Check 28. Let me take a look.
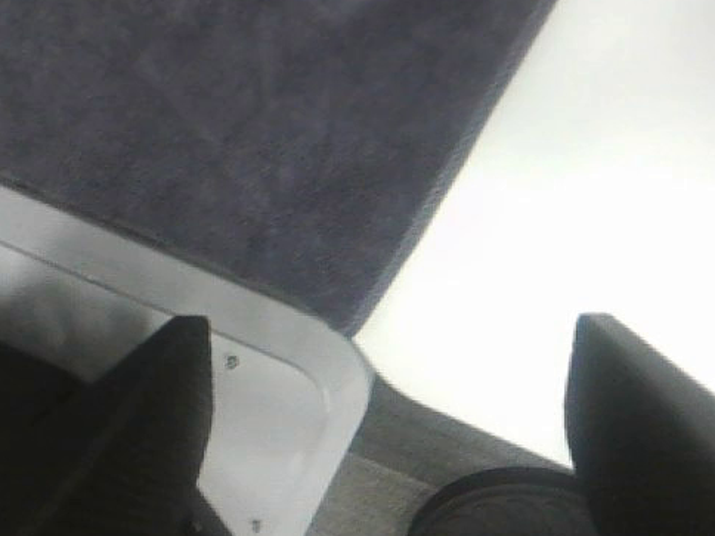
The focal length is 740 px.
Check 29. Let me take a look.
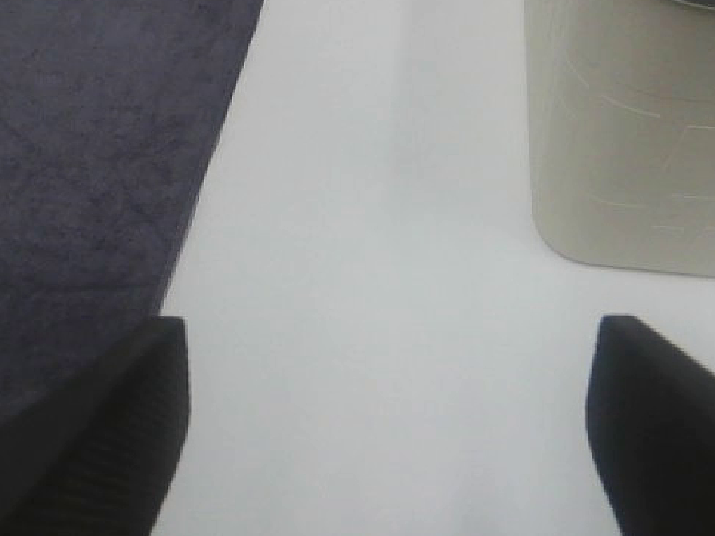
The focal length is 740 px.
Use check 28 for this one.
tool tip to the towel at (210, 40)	16.4 cm
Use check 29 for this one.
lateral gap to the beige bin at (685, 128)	Right: 12.9 cm
